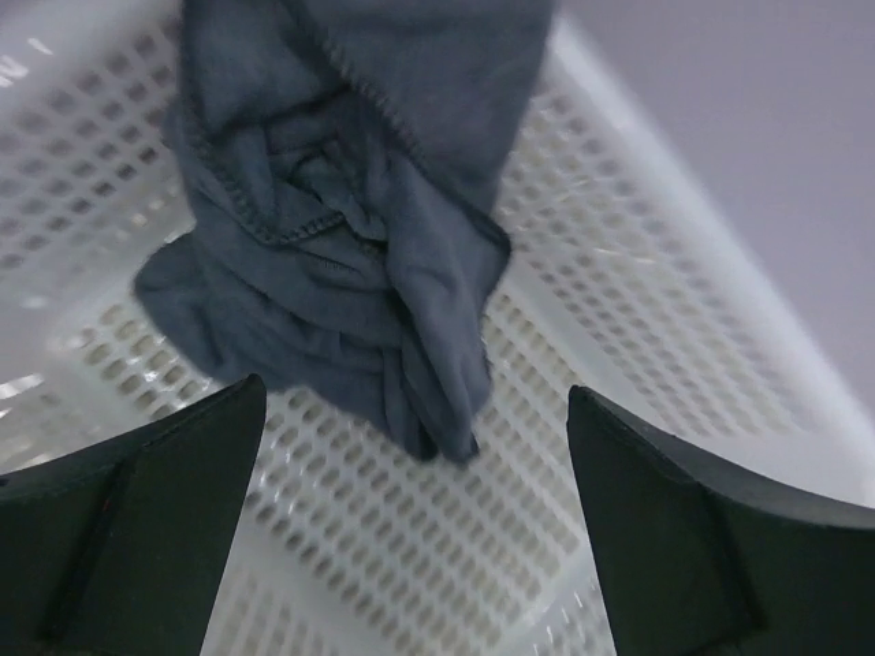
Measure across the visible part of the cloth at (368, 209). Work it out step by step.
True size ~ 13.6 cm
Edges: (184, 180), (505, 232)
Apparent size = sqrt((505 - 184)**2 + (232 - 180)**2) = 325 px
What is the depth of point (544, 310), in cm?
29.1
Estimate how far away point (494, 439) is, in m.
0.282
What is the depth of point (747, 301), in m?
0.211
